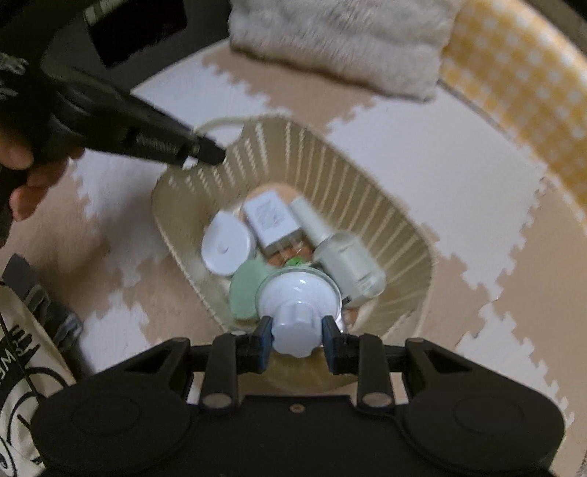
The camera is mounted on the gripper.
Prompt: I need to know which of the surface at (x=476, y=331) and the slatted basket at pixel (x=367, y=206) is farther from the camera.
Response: The surface at (x=476, y=331)

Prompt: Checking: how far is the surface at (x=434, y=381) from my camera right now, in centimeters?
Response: Approximately 6.0 cm

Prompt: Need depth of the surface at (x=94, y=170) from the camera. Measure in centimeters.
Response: Approximately 30.2 cm

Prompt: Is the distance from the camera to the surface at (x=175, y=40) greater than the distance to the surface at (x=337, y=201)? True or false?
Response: True

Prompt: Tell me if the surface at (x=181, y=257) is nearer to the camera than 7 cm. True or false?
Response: False

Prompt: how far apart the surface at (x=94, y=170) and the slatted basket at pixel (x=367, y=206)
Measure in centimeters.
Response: Approximately 37.4 cm

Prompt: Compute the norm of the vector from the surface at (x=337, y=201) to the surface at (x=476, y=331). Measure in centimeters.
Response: Approximately 20.1 cm

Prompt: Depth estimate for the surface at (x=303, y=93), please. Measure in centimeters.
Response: Approximately 34.6 cm

